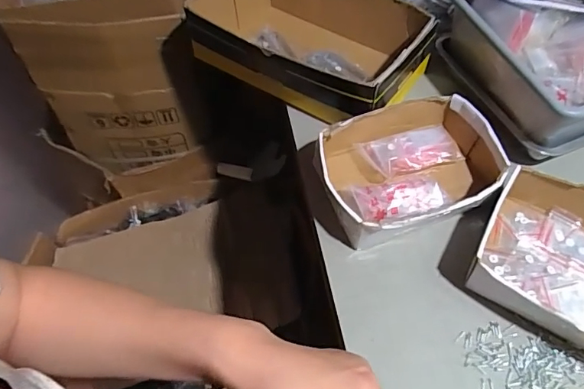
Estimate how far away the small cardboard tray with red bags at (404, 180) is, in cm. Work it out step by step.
Opposite edges: (327, 195), (495, 133)
True size ≈ 23.9 cm
Size in pixels = √((495 − 327)² + (195 − 133)²) = 179 px
Focal length ≈ 460 px
Depth = focal length × true size / size in pixels = 460 × 23.9 / 179 = 61.4 cm
